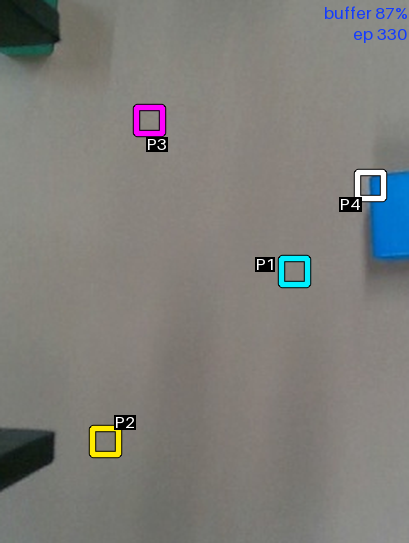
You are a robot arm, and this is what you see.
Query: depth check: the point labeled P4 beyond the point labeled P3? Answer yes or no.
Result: no
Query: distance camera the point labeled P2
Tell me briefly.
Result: 0.509 metres or so.
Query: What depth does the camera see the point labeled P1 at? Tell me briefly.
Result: That's 0.452 metres.
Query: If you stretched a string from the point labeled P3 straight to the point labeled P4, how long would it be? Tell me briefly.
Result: I get 0.192 metres.
